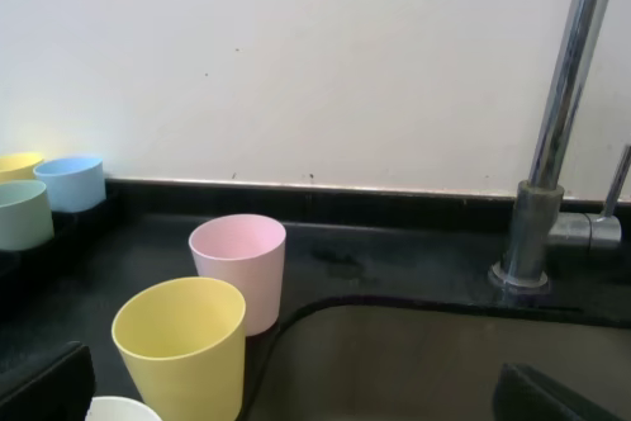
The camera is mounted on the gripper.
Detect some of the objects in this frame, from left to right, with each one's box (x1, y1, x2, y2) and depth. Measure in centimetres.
light blue cup: [34, 156, 105, 213]; 48.3 cm
pink cup: [189, 214, 286, 336]; 37.0 cm

